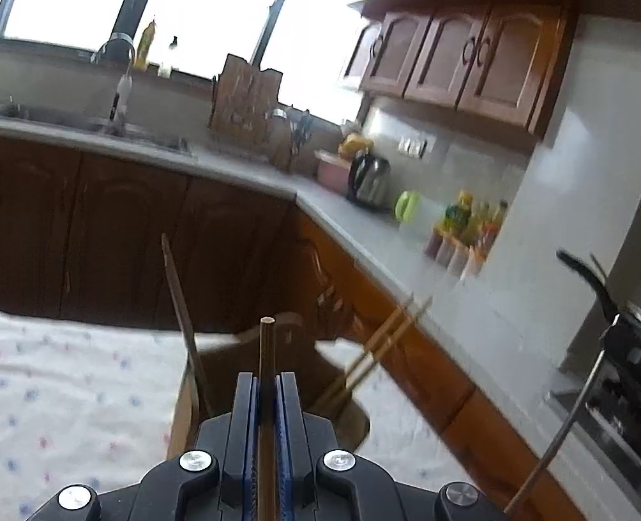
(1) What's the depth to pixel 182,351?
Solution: Somewhere near 19 in.
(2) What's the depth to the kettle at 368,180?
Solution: Somewhere near 63 in.
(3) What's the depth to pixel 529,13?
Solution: Somewhere near 38 in.
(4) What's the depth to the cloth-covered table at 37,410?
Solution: Somewhere near 12 in.
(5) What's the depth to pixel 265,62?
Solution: Somewhere near 62 in.
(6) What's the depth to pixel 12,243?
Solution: Somewhere near 37 in.
